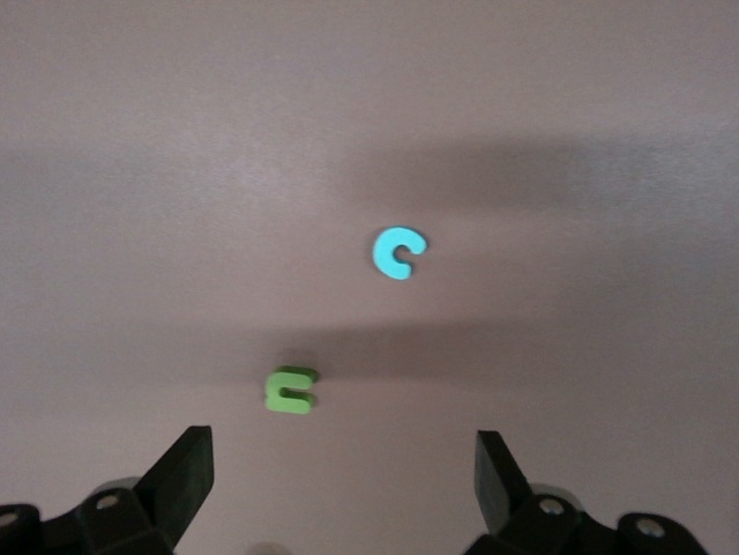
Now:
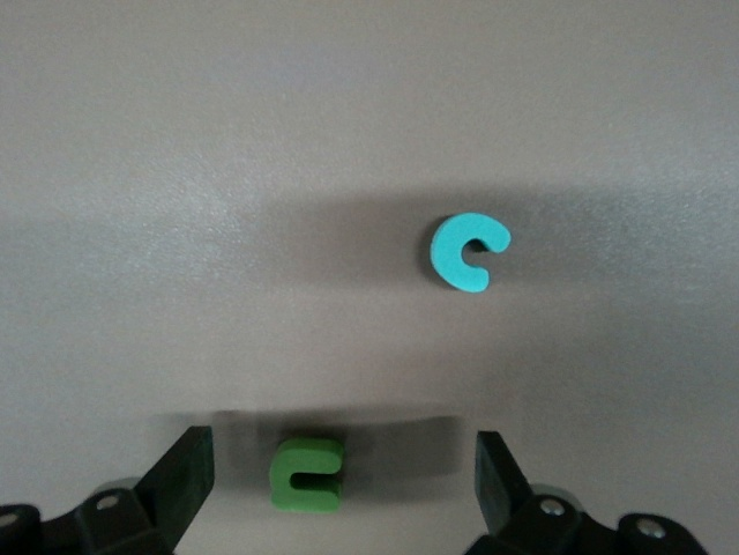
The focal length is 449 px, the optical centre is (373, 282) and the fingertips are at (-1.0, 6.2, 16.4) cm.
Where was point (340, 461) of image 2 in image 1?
[312, 381]
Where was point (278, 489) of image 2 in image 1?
[271, 396]
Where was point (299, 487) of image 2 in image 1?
[285, 396]
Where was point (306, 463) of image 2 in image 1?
[289, 381]
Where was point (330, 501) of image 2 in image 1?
[304, 405]
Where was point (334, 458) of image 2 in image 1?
[308, 380]
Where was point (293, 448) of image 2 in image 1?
[280, 371]
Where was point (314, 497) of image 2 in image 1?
[295, 403]
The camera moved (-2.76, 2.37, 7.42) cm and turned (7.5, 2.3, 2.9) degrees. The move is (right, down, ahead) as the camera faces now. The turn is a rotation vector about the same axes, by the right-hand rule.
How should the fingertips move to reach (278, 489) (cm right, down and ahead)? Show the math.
In image 1: (271, 396)
Lens distortion: small
Without the rotation = (271, 396) rotated by (-7.5, -2.3, -2.9) degrees = (255, 468)
Parallax in x = 255 − 278 = -23 px
Pixels from centre = 255 − 373 = -118 px
Depth = (focal length × move right − pixels from centre × move ahead) / parallax = (449 × (-2.76) − (-118) × 7.42) / (-23) = (-1239.24 − (-875.56)) / (-23) = -363.68 / (-23) = 15.8 cm
Right of the camera = (x − centre x) × depth / focal length = (278 − 373) × 15.8 / 449 = -3.3 cm
Down from the camera = (y − centre y) × depth / focal length = (489 − 282) × 15.8 / 449 = 7.3 cm
From the fingertips = (right, down, depth) − fingertips = (-3.3, 7.3, 15.8) − (-1.0, 6.2, 16.4) = (-2.3, 1.1, -0.6) cm
Between the fingers? maybe
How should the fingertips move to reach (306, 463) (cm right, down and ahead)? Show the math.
In image 1: (289, 381)
Lens distortion: small
Without the rotation = (289, 381) rotated by (-7.5, -2.3, -2.9) degrees = (273, 451)
Parallax in x = 273 − 306 = -33 px
Pixels from centre = 273 − 373 = -100 px
Depth = (focal length × move right − pixels from centre × move ahead) / parallax = (449 × (-2.76) − (-100) × 7.42) / (-33) = (-1239.24 − (-742)) / (-33) = -497.24 / (-33) = 15.1 cm
Right of the camera = (x − centre x) × depth / focal length = (306 − 373) × 15.1 / 449 = -2.3 cm
Down from the camera = (y − centre y) × depth / focal length = (463 − 282) × 15.1 / 449 = 6.1 cm
From the fingertips = (right, down, depth) − fingertips = (-2.3, 6.1, 15.1) − (-1.0, 6.2, 16.4) = (-1.3, -0.1, -1.3) cm
Between the fingers? yes
